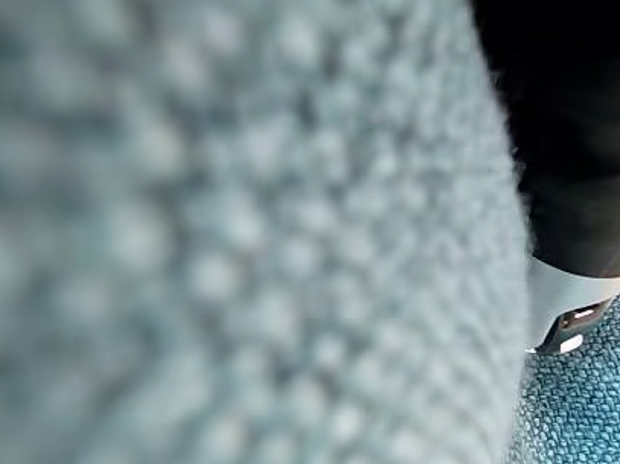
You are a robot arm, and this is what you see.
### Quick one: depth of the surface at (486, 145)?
Looks like 6.9cm.

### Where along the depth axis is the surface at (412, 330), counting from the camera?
Depth: 6.1cm.

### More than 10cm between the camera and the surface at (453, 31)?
no

